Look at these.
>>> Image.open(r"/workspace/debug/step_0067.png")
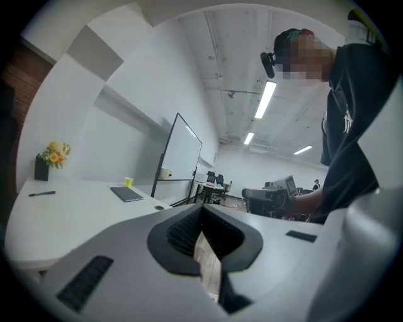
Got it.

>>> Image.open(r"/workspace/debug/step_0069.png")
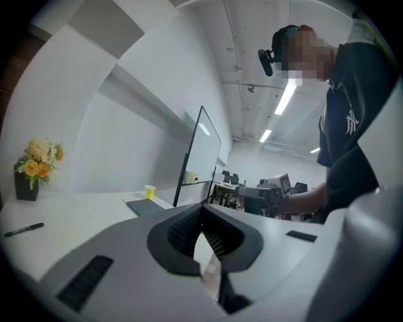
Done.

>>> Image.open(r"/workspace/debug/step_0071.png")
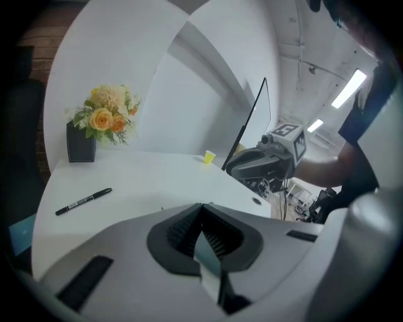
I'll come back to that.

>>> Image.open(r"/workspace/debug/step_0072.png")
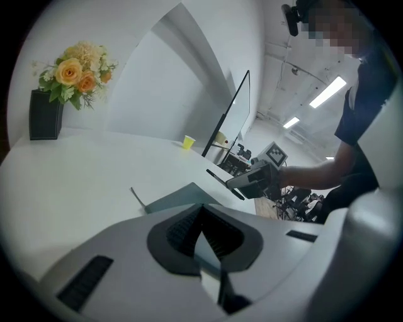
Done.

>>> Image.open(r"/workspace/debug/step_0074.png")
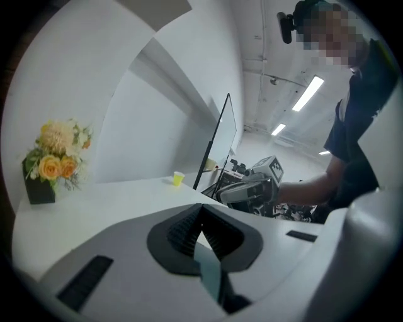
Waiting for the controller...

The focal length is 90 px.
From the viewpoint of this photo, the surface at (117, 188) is 0.32 m away.
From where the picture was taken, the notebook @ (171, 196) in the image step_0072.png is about 0.19 m away.
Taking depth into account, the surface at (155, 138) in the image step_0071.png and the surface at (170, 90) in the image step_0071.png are 0.34 m apart.
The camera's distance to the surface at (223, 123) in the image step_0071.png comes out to 1.09 m.
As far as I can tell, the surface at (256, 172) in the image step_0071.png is 0.17 m from the camera.
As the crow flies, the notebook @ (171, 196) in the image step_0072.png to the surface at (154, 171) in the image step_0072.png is 0.10 m.
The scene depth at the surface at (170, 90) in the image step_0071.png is 0.52 m.
